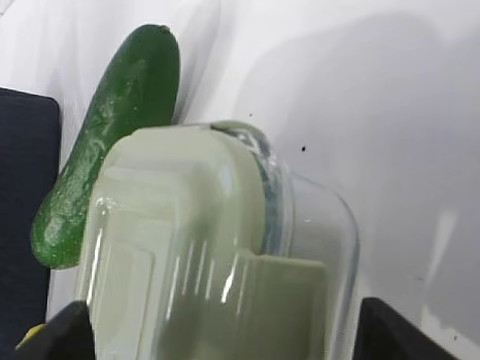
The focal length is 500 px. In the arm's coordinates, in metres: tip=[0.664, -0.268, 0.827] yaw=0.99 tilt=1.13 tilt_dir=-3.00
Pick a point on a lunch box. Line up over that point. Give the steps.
Lunch box: at (204, 309)
Going straight down, the gripper lands at: (221, 333)
Gap right in the picture ~ -0.002 m
Gap up in the picture ~ 0.006 m
Picture right, in the arm's axes = (cos(yaw), sin(yaw)) = (cos(0.99), sin(0.99)) = (0.549, 0.836)
Picture up, in the arm's axes = (-sin(yaw), cos(yaw)) = (-0.836, 0.549)
Move = gap right * picture right + gap up * picture up = -0.002 * (0.549, 0.836) + 0.006 * (-0.836, 0.549) = (-0.006, 0.002) m
Target = tip + move = (0.664, -0.268) + (-0.006, 0.002) = (0.658, -0.266) m
Distance to move = sqrt((-0.006)**2 + 0.002**2) = 0.006 m
Already lined up (within 0.02 m)? 0.006 < 0.02, so yes
